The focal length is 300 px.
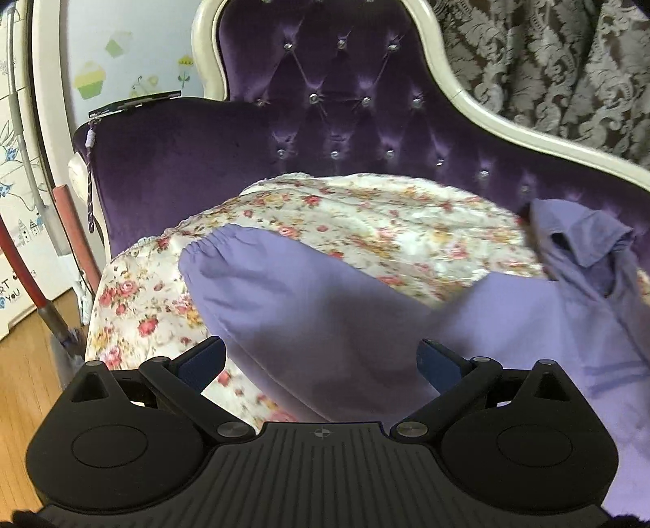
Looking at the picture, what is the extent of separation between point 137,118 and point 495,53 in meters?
0.614

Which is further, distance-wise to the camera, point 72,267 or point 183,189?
point 72,267

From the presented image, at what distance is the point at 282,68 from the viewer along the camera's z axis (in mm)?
458

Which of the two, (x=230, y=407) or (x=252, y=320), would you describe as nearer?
(x=230, y=407)

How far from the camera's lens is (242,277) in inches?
10.29

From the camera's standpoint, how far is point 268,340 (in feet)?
0.657

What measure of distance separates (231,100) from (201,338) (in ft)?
1.437

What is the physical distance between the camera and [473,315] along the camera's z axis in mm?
169

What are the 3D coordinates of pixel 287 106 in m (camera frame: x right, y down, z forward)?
(-0.063, -0.302, 0.497)

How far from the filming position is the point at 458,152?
0.498 metres

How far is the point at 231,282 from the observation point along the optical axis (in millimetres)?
255

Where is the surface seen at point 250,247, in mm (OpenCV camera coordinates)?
(-70, -23, 295)

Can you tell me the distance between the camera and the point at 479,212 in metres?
0.436

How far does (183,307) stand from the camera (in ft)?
0.879

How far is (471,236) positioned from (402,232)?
9.8 centimetres

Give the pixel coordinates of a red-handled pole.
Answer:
(24,276)

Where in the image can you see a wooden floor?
(24, 366)

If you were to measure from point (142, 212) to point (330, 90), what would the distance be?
0.389 metres

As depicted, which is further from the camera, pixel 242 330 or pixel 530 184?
pixel 530 184
